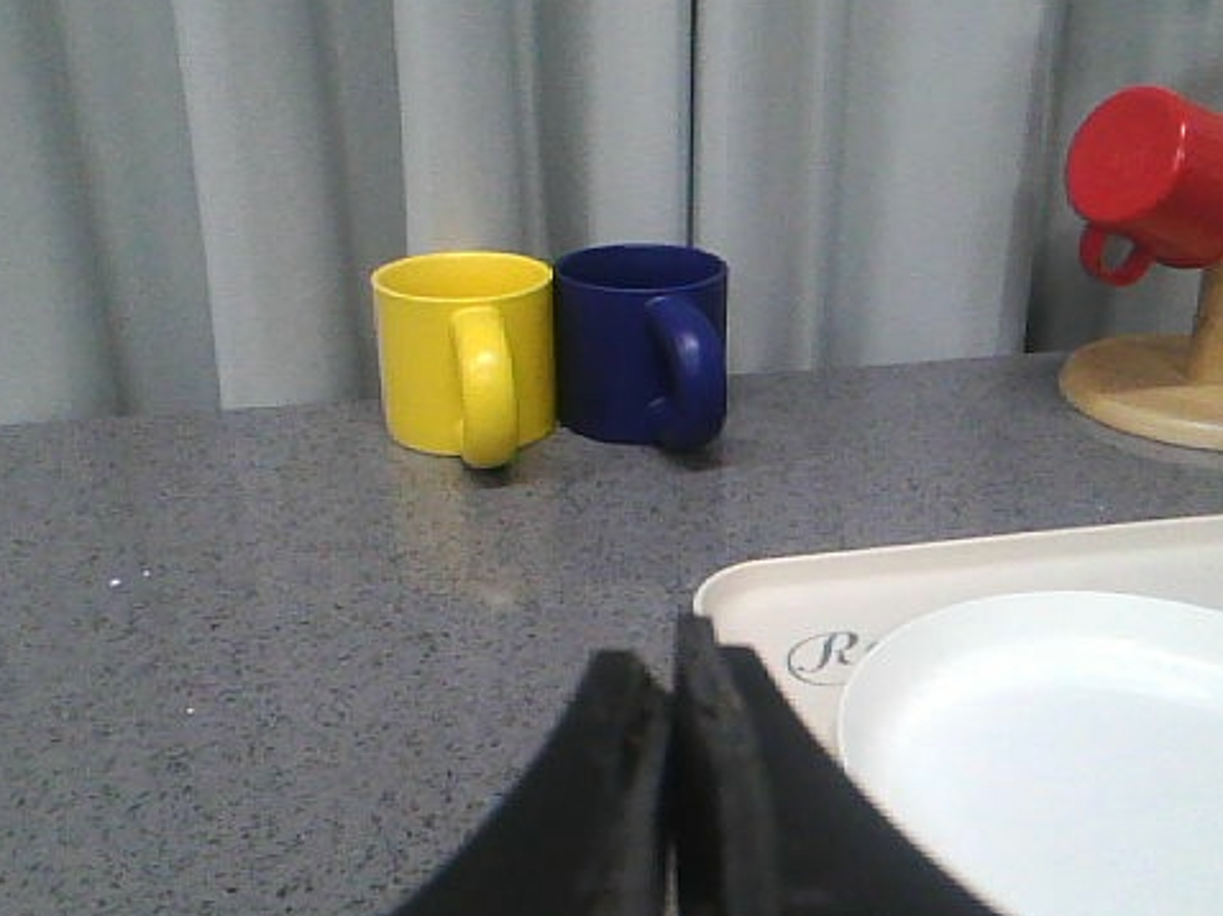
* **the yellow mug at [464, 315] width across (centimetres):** 8.4
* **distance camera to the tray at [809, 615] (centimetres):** 47.5
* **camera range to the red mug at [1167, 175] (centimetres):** 55.4
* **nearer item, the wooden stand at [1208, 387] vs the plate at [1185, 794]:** plate
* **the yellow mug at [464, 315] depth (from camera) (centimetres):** 57.9
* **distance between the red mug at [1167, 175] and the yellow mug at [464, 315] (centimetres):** 32.0
